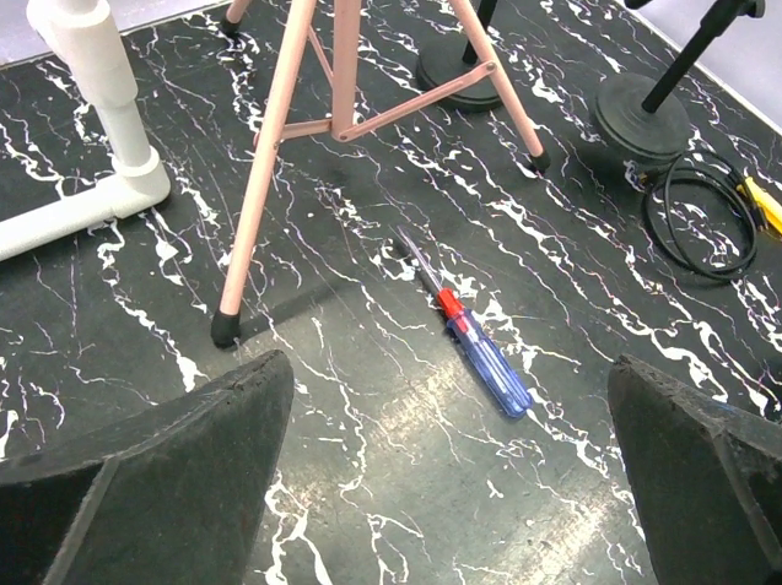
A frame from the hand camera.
Give the straight-line distance between the tripod leg at pixel 291,66 and the tool tip. Roughly is fine.
=> 10 in
What's the fingertip-to-target distance if the target is the screwdriver at pixel 490,363? Roughly is fine.
=> 11 in
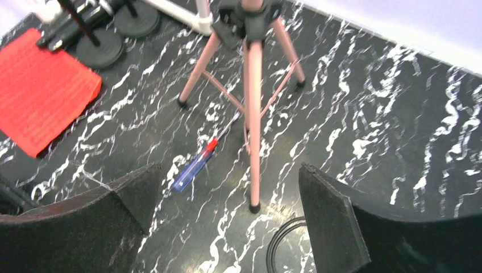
Give the straight-line distance between the screwdriver at pixel 190,172 and the tool tip. Roughly is fine.
=> 13 in
